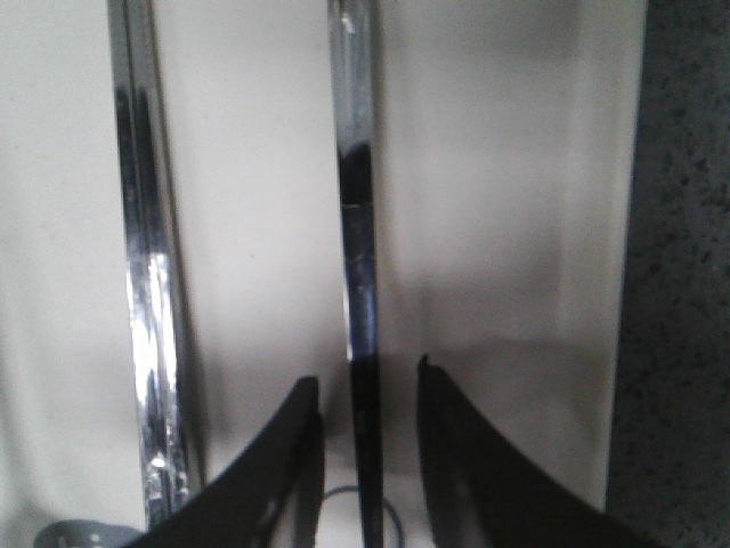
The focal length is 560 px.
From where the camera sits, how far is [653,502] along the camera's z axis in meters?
0.127

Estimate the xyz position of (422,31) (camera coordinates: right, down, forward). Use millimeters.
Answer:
(13, -48, 118)

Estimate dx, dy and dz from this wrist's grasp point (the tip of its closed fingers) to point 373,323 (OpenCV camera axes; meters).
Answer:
(0.000, -0.018, 0.006)

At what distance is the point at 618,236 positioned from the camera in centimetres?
11.9

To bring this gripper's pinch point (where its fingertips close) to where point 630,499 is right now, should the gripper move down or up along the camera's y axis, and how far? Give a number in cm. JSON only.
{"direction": "down", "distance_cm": 2.2}

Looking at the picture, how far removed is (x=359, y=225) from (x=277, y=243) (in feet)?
0.063

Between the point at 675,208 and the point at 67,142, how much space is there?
0.435 feet

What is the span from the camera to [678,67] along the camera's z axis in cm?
11.6

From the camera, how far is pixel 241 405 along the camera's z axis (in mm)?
130

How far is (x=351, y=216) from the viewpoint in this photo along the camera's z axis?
12.1 cm

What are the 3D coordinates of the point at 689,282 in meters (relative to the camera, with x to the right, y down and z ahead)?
(0.070, 0.005, 0.121)

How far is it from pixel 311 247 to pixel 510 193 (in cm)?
4.4

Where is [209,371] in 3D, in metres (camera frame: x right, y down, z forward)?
(-0.035, 0.025, 0.130)

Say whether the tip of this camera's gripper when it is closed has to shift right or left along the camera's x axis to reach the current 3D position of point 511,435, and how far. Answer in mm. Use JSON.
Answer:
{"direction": "right", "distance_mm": 30}

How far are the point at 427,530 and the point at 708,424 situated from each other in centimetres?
6.6

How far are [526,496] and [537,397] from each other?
56mm

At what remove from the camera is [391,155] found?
0.398ft

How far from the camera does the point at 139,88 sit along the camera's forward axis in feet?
0.401

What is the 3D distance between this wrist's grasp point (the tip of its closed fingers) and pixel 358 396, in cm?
0.8

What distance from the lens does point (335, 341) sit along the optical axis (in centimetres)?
12.7

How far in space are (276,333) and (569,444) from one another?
69 millimetres

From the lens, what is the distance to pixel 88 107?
12.5cm
